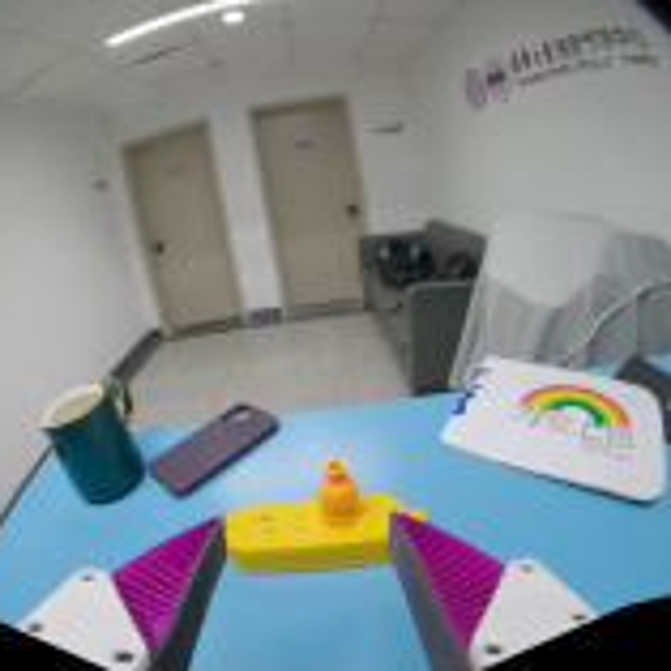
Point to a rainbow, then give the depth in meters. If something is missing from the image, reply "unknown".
(570, 395), 0.42 m
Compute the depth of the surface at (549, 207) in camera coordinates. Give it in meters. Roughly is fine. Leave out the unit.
1.62
